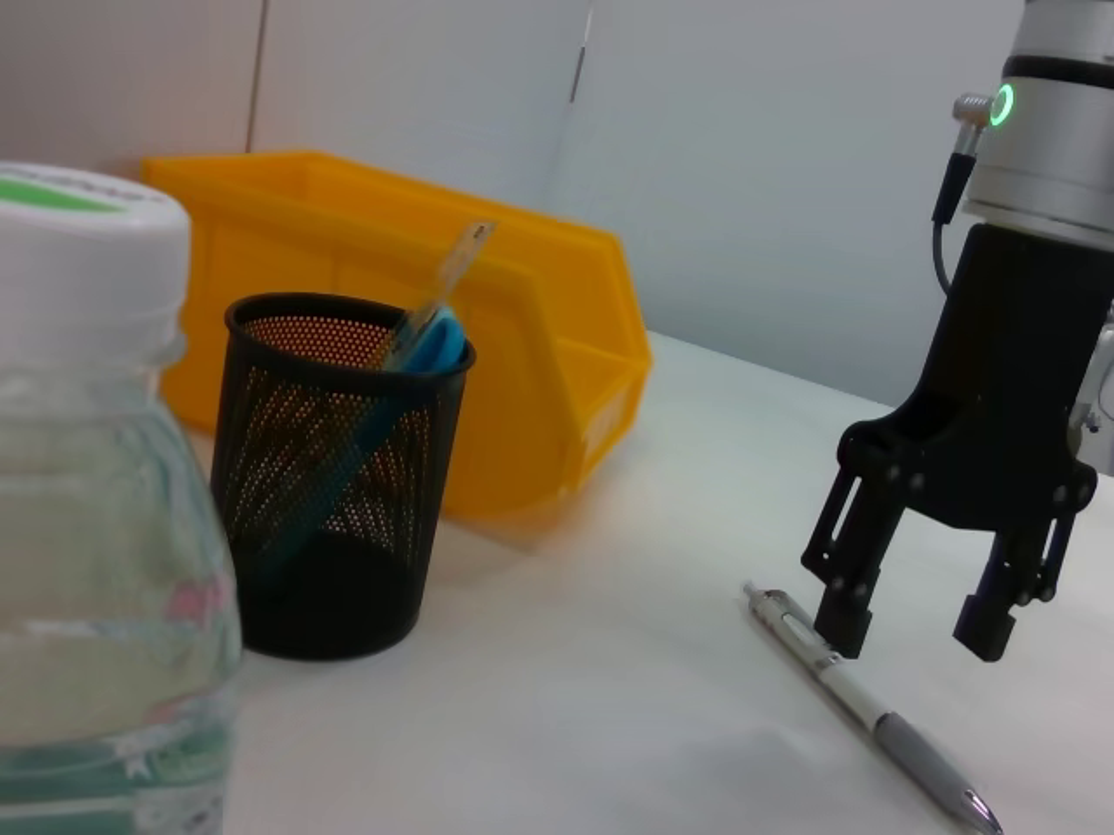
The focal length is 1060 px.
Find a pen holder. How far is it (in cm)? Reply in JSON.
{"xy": [307, 404], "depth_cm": 32.1}
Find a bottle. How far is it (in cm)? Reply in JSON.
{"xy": [117, 592], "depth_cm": 13.7}
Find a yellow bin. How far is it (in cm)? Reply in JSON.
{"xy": [284, 221], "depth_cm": 45.2}
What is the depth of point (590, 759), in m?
0.34
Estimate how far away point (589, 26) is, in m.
0.89
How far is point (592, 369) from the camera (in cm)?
55.7
